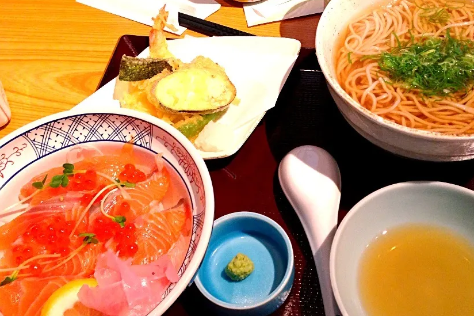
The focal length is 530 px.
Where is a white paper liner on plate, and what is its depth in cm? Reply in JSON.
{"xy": [247, 76], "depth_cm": 48.7}
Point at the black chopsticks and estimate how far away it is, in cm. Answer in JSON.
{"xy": [208, 27], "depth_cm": 53.7}
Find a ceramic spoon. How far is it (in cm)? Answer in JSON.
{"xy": [316, 214], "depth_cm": 38.4}
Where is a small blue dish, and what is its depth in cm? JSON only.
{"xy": [263, 275], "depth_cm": 36.6}
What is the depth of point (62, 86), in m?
0.506
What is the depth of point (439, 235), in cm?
37.7
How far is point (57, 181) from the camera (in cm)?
36.8
